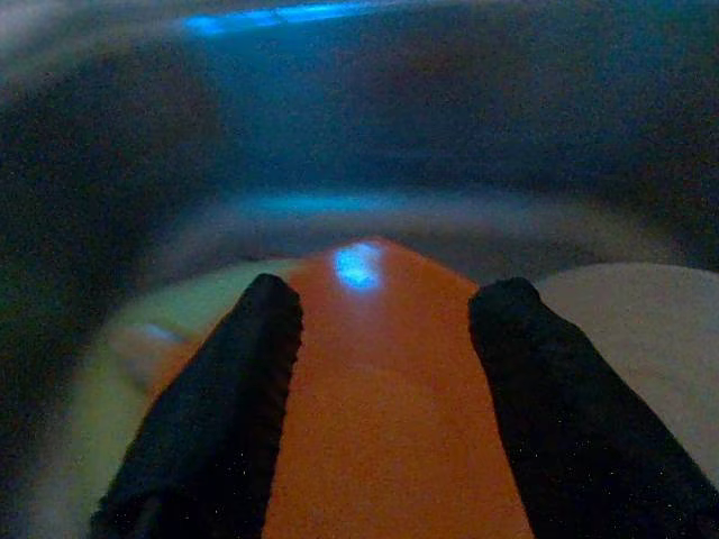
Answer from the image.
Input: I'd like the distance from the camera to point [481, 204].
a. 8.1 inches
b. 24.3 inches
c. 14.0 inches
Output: c
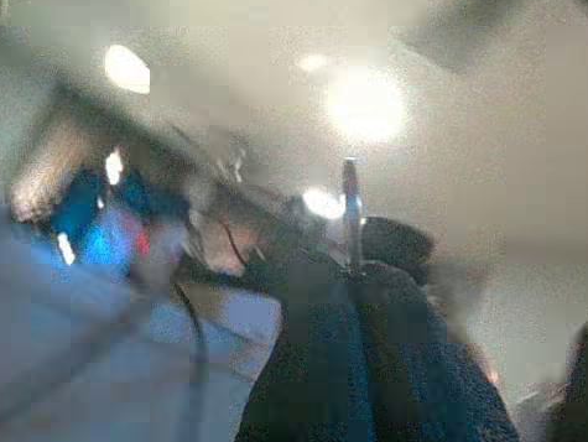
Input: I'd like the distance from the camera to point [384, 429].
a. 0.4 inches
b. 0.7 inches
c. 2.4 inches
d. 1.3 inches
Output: c
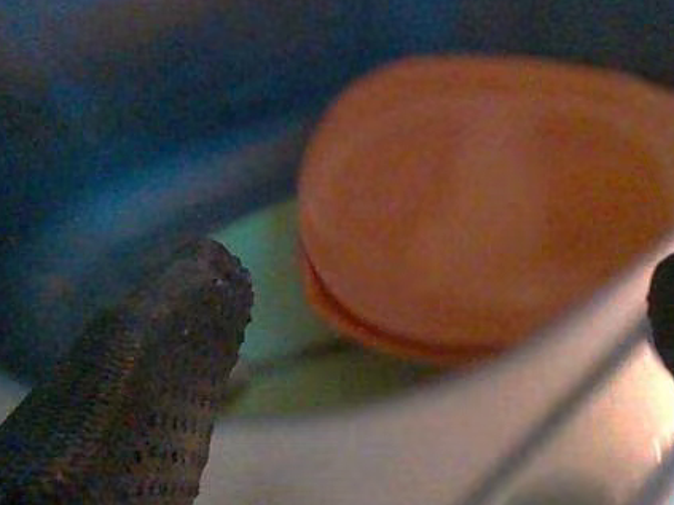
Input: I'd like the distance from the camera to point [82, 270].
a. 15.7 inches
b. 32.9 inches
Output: a
